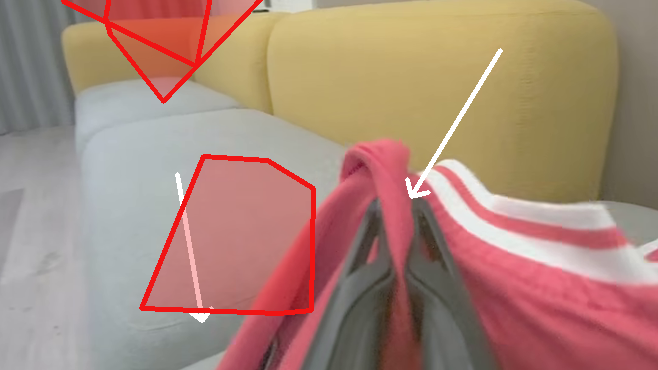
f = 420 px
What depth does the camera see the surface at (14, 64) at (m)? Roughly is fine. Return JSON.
{"value_m": 3.0}

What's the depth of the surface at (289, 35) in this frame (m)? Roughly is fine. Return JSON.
{"value_m": 1.4}

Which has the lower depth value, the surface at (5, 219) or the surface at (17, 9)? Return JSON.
{"value": "surface at (5, 219)"}

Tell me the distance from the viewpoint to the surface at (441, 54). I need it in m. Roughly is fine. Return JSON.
{"value_m": 0.7}

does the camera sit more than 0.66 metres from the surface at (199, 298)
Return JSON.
{"value": false}

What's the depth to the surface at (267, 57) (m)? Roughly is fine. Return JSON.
{"value_m": 1.6}

